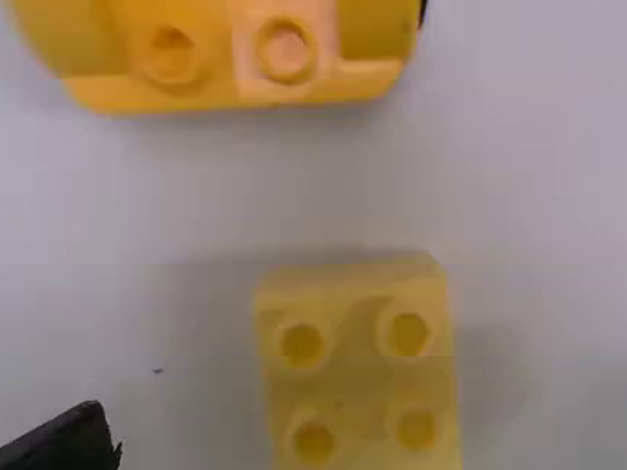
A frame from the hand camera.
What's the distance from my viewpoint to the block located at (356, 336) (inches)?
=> 3.5 in
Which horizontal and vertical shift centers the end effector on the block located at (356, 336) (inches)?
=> left 0.2 in and up 0.7 in
